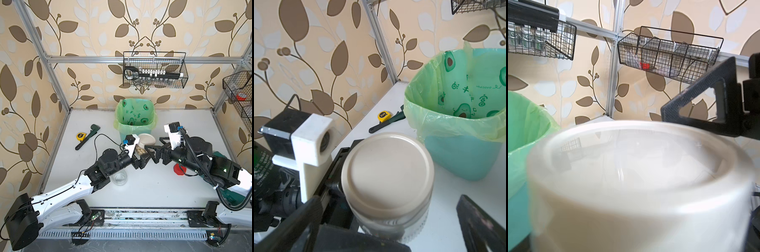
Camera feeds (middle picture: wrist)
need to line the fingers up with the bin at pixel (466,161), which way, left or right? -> For the bin at pixel (466,161), it's right.
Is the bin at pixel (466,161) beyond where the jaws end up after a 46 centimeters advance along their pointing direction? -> No.
